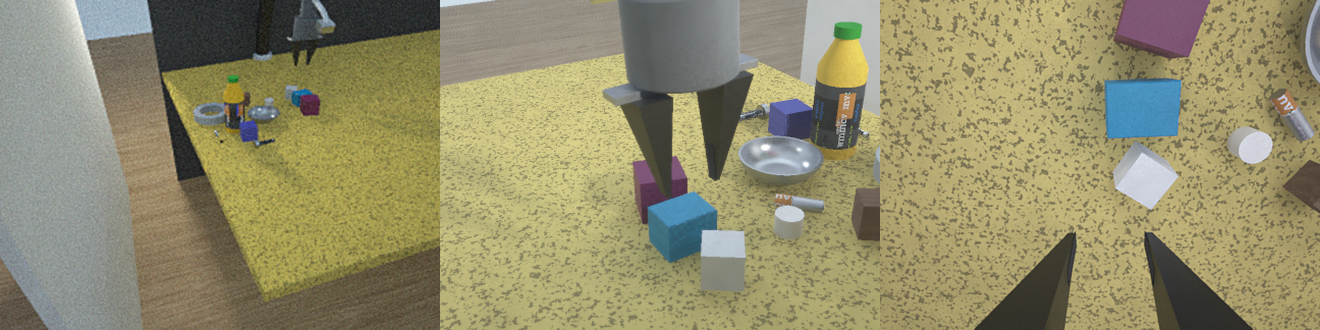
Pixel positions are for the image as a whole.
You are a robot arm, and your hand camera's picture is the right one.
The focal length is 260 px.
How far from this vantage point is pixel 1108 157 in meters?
0.248

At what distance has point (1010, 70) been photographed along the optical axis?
220mm

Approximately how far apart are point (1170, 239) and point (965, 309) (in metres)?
0.257

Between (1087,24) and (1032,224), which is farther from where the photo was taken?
(1032,224)

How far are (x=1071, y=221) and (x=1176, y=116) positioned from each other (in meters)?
0.152

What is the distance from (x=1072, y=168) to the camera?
0.252m

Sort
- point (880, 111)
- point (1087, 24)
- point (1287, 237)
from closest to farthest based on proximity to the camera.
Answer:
point (1087, 24)
point (880, 111)
point (1287, 237)

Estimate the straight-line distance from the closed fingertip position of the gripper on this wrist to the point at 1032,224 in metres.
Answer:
0.145

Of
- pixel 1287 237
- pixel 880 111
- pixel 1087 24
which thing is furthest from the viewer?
pixel 1287 237

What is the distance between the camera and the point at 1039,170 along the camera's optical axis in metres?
0.252

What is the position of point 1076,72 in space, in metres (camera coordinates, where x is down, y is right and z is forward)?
(-0.079, -0.020, 0.221)

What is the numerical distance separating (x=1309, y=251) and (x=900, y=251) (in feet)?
1.472

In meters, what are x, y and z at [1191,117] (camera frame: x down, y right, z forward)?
(-0.043, 0.083, 0.236)

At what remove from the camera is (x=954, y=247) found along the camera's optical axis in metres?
0.283

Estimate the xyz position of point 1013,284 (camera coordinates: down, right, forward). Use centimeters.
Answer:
(13.8, -10.0, 30.1)

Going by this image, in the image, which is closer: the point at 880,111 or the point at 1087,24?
the point at 1087,24

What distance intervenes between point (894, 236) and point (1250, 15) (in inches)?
15.56

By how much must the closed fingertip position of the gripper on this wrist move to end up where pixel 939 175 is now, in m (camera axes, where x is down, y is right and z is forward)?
(-0.033, -0.161, 0.101)

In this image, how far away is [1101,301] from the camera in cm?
31.3

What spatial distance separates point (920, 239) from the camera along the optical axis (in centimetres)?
27.8

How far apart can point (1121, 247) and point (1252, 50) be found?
0.729ft

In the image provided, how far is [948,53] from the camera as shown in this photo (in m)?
0.214

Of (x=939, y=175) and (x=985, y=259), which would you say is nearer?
(x=939, y=175)

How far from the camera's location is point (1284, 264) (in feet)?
0.971

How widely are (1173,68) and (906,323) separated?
42.0 centimetres

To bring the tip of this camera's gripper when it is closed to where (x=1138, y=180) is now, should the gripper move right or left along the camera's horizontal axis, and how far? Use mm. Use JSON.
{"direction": "right", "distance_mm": 26}

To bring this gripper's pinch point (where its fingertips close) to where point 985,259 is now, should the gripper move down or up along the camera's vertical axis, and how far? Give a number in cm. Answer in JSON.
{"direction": "down", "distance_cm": 6.1}
